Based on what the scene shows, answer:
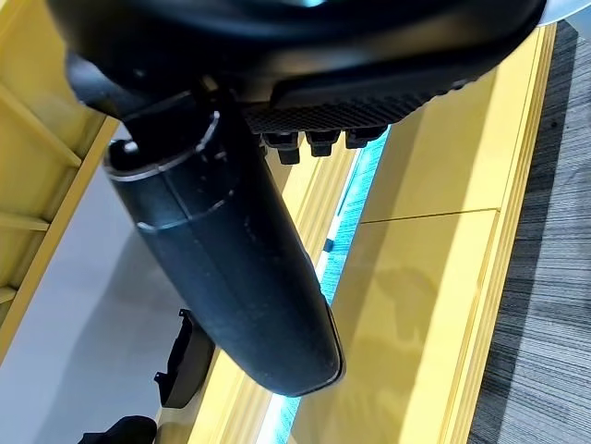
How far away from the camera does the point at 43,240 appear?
563 mm

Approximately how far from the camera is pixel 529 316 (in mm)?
626

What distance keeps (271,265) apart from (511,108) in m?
0.74

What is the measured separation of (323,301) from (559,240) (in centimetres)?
82.3

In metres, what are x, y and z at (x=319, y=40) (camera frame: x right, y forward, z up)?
(0.004, 0.045, 0.030)

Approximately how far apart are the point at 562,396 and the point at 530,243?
334 millimetres

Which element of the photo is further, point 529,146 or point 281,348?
point 529,146

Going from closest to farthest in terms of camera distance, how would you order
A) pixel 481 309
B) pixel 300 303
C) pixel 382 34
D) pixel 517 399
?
1. pixel 382 34
2. pixel 300 303
3. pixel 481 309
4. pixel 517 399

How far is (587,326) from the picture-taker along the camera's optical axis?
0.54 meters

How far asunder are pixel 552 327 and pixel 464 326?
296mm

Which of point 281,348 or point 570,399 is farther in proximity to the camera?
point 570,399

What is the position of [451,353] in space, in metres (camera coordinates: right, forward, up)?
(0.263, 0.468, -0.208)

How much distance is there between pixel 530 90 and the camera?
1.890 feet

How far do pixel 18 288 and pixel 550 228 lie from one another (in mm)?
1187

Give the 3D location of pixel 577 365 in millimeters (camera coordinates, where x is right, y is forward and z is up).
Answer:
(552, 531, -266)

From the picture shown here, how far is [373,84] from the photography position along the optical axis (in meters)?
0.05

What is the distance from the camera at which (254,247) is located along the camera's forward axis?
0.06 meters

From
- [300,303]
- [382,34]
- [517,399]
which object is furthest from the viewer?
[517,399]

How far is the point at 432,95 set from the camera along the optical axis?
57mm

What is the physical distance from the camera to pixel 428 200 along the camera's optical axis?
67.3cm

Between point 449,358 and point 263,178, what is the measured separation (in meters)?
0.54

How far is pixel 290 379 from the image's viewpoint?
8.4 centimetres

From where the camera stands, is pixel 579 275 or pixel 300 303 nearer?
pixel 300 303
